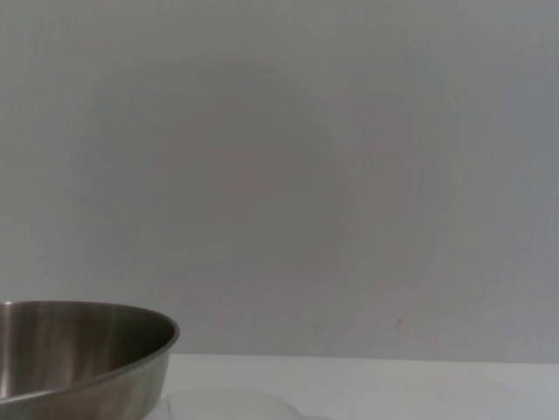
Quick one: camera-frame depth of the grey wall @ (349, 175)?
53.8 centimetres
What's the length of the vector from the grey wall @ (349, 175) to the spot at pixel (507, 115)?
16.3 centimetres
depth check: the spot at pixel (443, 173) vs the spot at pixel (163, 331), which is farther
the spot at pixel (443, 173)
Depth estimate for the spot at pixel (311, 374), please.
51.4 centimetres
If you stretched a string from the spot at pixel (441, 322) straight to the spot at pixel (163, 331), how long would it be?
32.8 centimetres
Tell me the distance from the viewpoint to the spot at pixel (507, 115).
52.3 centimetres
